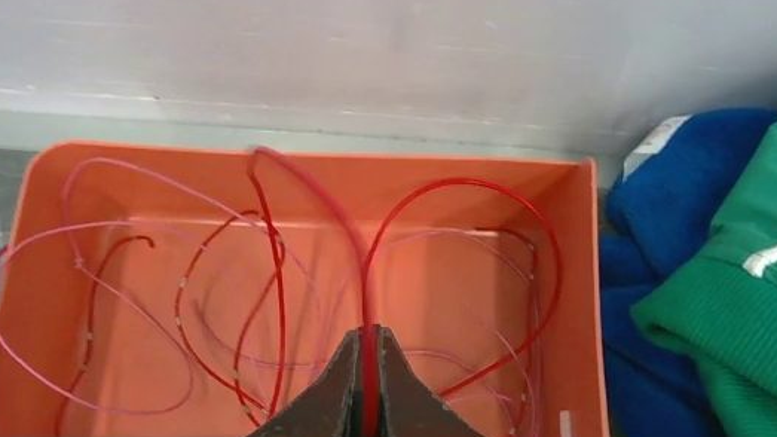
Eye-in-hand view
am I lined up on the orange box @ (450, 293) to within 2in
no
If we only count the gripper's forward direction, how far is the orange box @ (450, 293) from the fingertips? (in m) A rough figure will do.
0.07m
